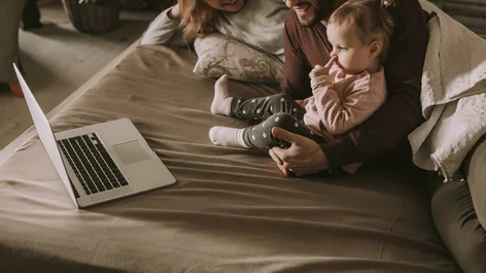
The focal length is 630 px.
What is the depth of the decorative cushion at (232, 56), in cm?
211.3
